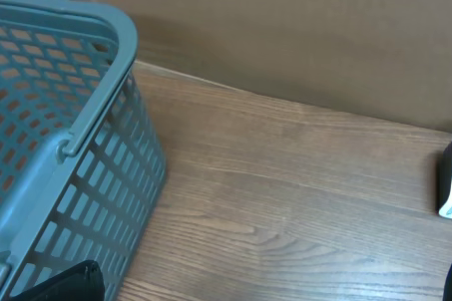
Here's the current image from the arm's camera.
| the teal-grey basket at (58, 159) L/R of the jaws | left |
| the teal-grey basket offset from the fingertips along pointing direction | 18 centimetres |
